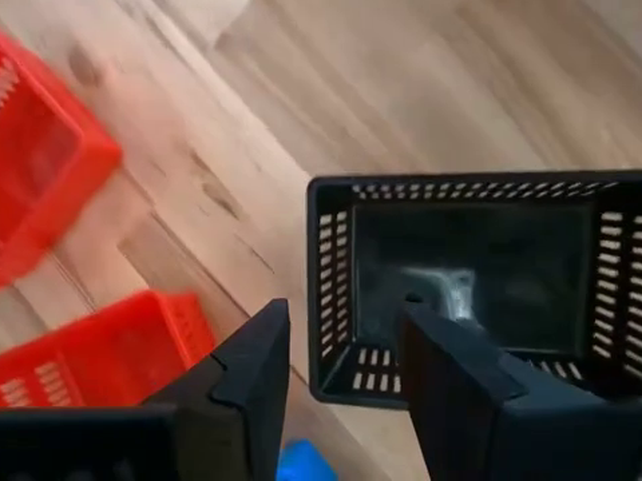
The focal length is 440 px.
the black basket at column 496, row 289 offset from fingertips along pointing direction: 12.2 cm
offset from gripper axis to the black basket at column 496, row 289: right 9.7 cm, down 5.4 cm
